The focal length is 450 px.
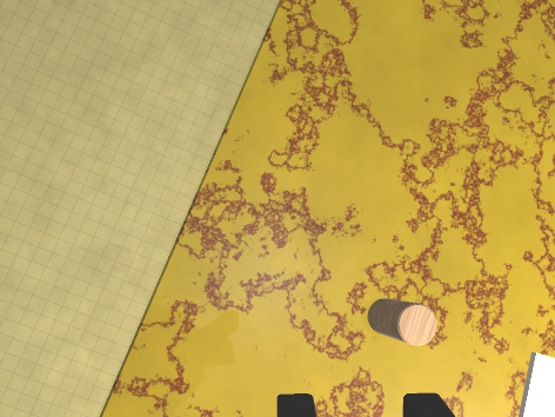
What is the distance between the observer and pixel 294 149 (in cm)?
35.1

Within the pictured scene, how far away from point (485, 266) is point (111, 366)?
84.3cm

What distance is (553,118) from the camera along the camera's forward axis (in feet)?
1.276

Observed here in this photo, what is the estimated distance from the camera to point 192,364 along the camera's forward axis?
317mm

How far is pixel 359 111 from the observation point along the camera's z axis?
363mm

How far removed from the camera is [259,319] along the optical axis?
32.8cm

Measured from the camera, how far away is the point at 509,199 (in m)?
0.372

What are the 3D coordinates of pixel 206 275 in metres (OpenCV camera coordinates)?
(-0.052, 0.049, 0.327)

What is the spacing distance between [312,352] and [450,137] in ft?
0.673

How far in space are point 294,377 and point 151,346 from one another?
10.6cm

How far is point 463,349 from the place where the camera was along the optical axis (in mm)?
349

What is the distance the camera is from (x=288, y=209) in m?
0.343

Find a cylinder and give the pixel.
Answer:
[402, 320]

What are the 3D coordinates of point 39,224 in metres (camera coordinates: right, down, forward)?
(-0.514, 0.035, 0.972)
